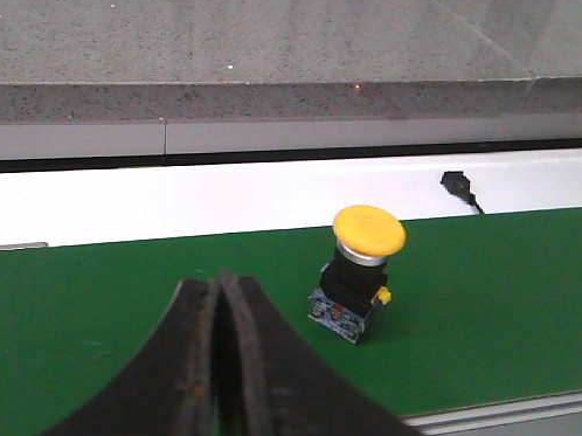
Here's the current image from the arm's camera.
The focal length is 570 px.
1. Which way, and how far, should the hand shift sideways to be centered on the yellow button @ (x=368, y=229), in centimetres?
Probably 8.7 centimetres to the right.
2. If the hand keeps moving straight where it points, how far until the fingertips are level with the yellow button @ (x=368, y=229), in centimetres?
Around 19.0 centimetres to go.
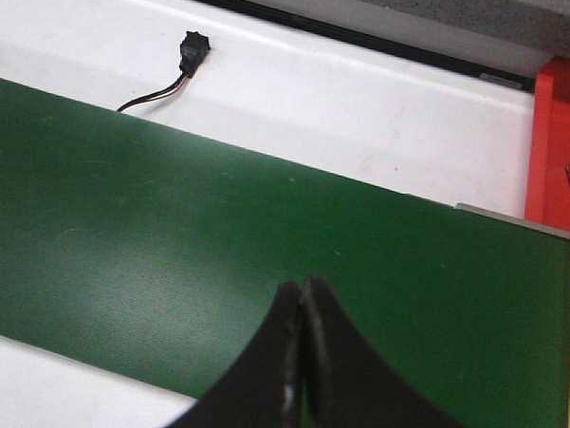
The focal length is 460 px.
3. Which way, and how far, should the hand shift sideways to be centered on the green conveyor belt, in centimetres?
Probably 9.0 centimetres to the left.
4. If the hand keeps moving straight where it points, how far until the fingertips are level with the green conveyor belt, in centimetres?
Around 15.4 centimetres to go.
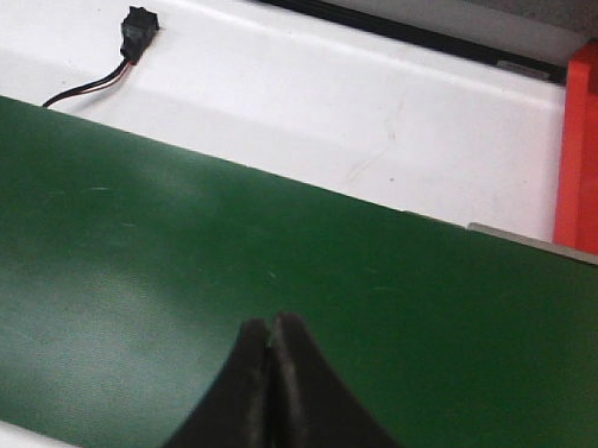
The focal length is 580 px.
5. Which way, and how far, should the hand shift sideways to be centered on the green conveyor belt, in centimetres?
Probably 9.0 centimetres to the left.
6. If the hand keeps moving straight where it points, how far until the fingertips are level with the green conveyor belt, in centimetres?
Around 15.1 centimetres to go.
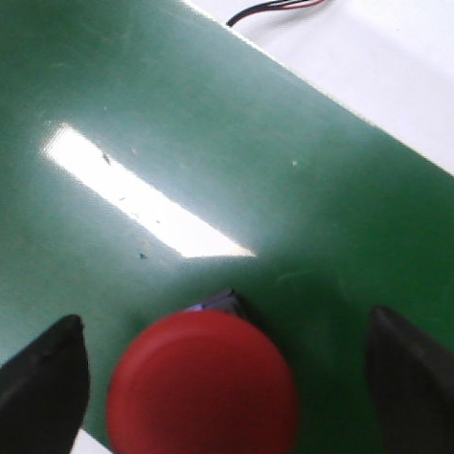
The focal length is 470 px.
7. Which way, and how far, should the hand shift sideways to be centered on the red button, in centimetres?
Probably 0.7 centimetres to the left.
